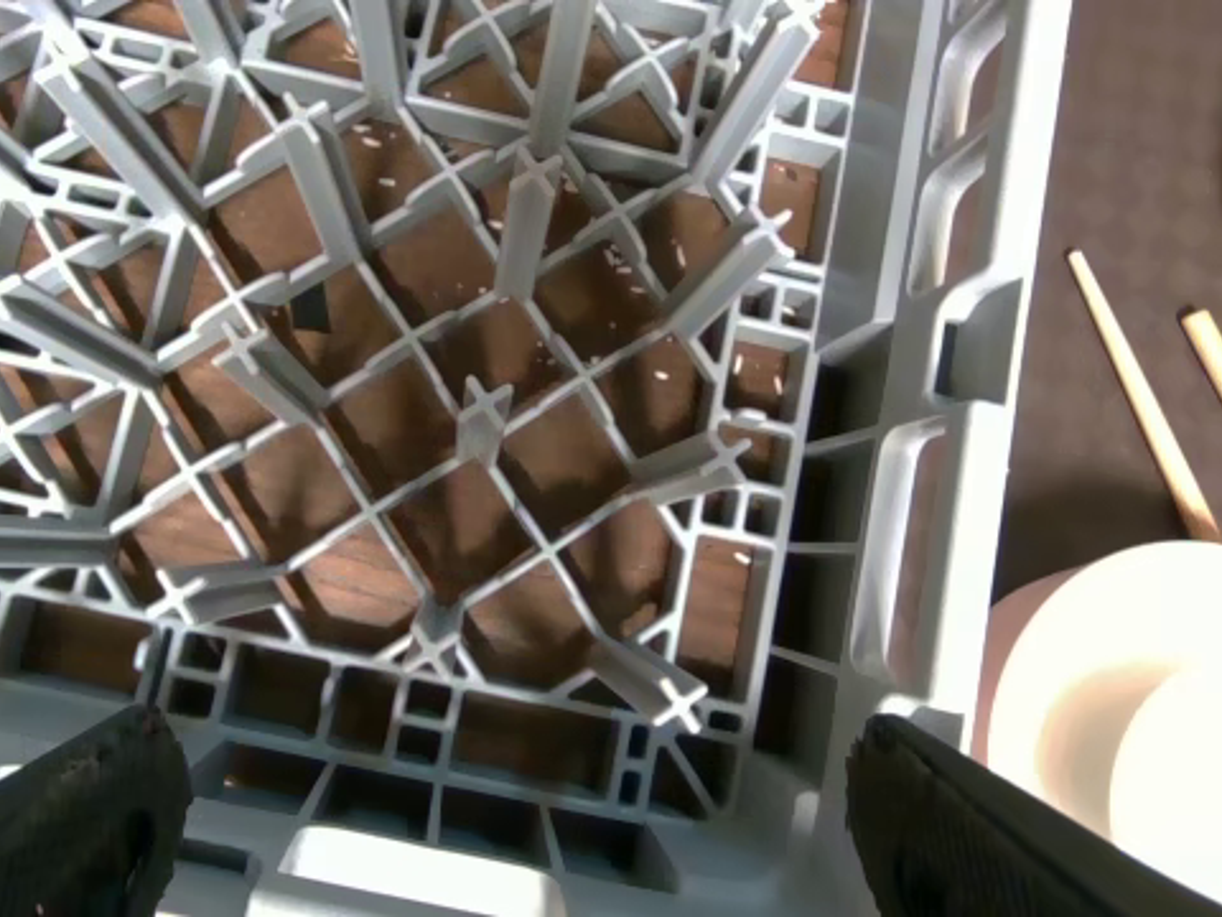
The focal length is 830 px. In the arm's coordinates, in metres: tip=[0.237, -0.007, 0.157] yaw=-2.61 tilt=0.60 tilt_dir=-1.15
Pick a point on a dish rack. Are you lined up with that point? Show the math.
Dish rack: at (19, 561)
Spot straight below the gripper: (470, 639)
Error right in the picture ≈ -0.111 m
Error up in the picture ≈ 0.021 m
Picture right, in the arm's axes = (cos(yaw), sin(yaw)) = (cos(-2.61), sin(-2.61)) = (-0.862, -0.507)
Picture up, in the arm's axes = (-sin(yaw), cos(yaw)) = (0.507, -0.862)
Move = error right * picture right + error up * picture up = -0.111 * (-0.862, -0.507) + 0.021 * (0.507, -0.862) = (0.106, 0.038) m
Goal = tip + move = (0.237, -0.007) + (0.106, 0.038) = (0.343, 0.031) m
Distance to move = sqrt(0.106^2 + 0.038^2) = 0.113 m
Lined up (within 0.02 m)? 0.113 >= 0.02, so no
